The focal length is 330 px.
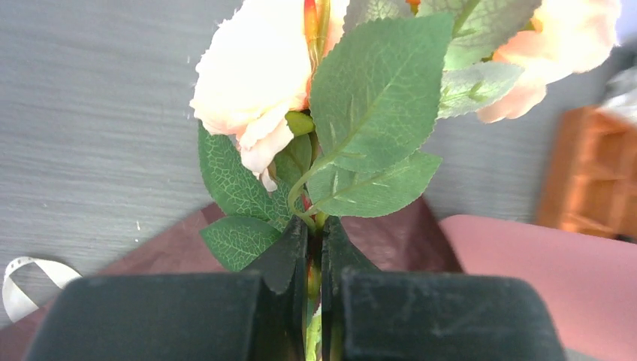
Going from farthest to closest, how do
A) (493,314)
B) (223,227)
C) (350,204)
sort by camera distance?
(223,227), (350,204), (493,314)

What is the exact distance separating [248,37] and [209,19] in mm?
393

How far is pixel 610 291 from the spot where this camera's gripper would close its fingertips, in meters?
0.241

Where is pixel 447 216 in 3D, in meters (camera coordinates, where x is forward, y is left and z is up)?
(0.480, -0.191, -0.050)

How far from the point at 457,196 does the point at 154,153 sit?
42.3 centimetres

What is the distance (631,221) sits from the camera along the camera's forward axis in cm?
53.4

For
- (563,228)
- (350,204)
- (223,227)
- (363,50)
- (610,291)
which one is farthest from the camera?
(563,228)

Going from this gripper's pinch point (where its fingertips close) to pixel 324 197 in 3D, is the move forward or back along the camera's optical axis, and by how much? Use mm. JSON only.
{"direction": "back", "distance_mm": 48}

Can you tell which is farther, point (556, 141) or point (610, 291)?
point (556, 141)

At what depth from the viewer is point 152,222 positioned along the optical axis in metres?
0.390

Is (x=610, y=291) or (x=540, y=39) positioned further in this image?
(x=610, y=291)

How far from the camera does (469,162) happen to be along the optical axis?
1.617 feet

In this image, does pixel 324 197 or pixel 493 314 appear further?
pixel 324 197

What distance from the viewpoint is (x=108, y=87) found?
1.267 ft

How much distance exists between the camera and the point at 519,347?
0.029 meters

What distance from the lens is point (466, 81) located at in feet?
0.259

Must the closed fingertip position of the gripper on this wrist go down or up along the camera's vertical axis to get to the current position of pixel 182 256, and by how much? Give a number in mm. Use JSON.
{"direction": "down", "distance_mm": 71}

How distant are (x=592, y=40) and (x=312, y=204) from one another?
84 millimetres

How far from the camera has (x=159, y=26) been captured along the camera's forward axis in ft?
1.320

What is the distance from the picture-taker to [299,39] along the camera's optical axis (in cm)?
8.6

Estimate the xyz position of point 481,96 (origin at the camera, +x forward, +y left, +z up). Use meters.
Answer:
(0.080, -0.041, 0.021)

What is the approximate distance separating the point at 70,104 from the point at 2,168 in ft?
0.326

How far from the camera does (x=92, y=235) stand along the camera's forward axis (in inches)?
14.75

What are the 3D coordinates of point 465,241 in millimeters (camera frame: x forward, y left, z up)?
(384, -175, -69)

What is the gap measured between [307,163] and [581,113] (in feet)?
1.905

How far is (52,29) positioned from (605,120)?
0.780 metres

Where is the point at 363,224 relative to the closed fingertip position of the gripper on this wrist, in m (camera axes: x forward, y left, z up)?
(0.297, -0.064, -0.040)
